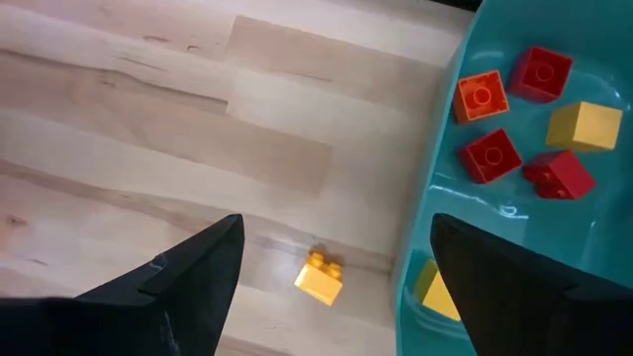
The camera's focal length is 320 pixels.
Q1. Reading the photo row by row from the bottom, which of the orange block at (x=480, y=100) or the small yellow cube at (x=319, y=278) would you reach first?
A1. the small yellow cube

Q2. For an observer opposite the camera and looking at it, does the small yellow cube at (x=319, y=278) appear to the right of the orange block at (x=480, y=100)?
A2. yes

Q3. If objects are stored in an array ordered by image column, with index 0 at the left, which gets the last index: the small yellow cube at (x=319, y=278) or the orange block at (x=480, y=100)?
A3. the orange block

